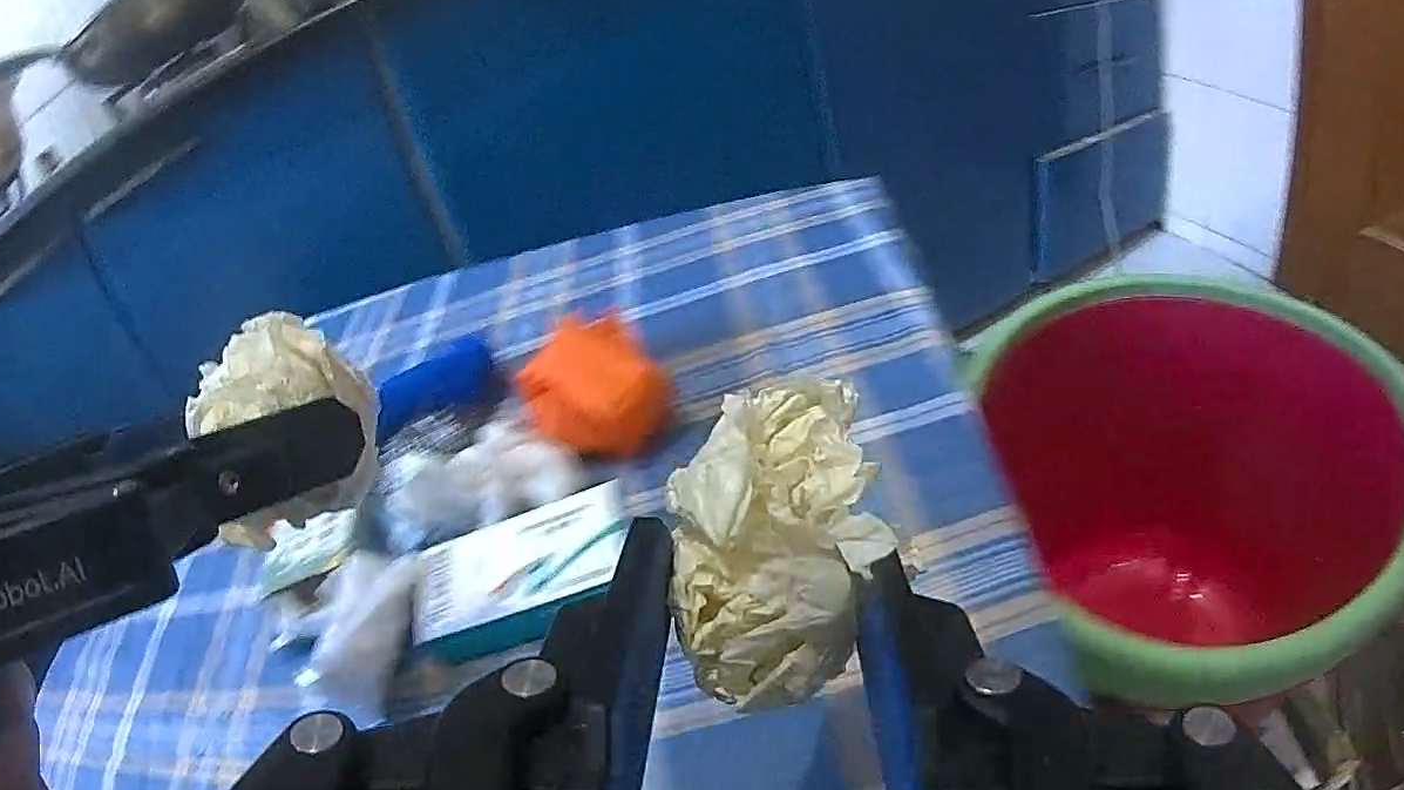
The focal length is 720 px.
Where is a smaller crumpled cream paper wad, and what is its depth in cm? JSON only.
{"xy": [771, 544], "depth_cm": 10.8}
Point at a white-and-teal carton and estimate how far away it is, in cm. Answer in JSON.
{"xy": [524, 579], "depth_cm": 25.1}
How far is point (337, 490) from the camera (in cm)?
15.2
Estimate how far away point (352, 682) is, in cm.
21.5
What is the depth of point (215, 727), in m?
0.227
